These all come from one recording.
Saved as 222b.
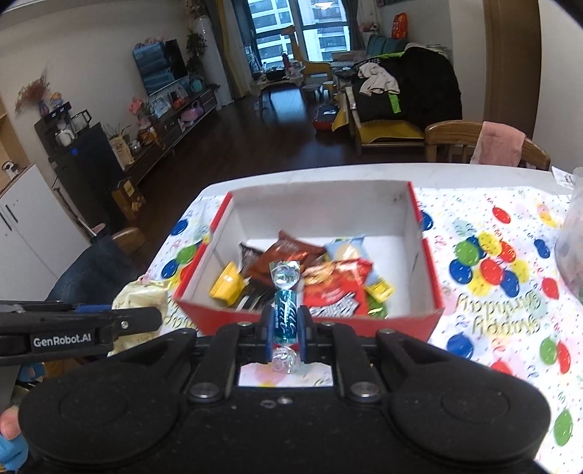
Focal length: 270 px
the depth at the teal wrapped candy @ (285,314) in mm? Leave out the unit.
141
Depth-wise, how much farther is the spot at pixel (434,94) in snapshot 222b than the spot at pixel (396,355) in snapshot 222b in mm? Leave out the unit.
1352
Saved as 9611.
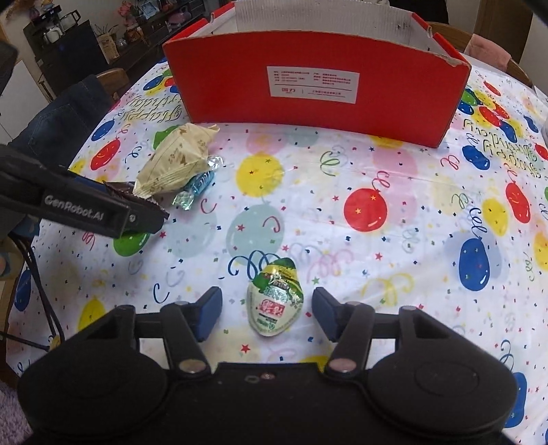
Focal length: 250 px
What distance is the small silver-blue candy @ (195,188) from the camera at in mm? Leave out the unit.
203
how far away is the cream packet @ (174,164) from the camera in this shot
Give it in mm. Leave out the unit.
179
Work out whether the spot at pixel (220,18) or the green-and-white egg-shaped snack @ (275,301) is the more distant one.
spot at pixel (220,18)
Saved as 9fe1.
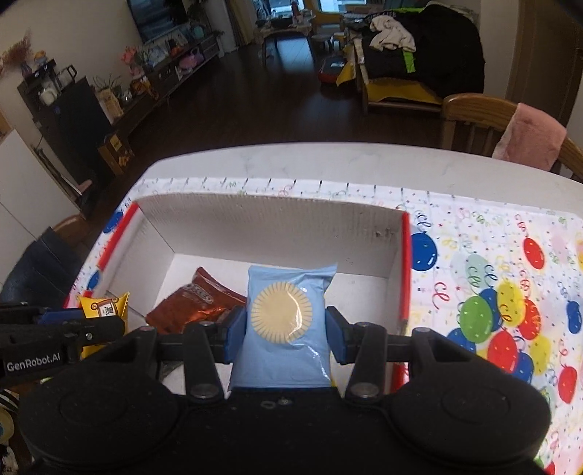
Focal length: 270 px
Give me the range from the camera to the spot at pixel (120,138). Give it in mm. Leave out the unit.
1843
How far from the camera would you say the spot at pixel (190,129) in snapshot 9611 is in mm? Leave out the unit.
197
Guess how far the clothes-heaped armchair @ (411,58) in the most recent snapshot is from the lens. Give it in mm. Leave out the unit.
1173
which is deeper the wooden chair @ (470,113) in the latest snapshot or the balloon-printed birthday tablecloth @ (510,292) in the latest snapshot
wooden chair
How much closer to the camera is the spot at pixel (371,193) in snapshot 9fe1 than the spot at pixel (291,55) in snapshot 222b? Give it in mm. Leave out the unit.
3450
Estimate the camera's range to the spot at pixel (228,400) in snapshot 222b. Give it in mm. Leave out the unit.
54
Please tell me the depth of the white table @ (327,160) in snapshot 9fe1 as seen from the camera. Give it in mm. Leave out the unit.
399
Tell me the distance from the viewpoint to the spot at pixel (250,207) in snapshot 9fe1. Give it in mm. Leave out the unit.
241
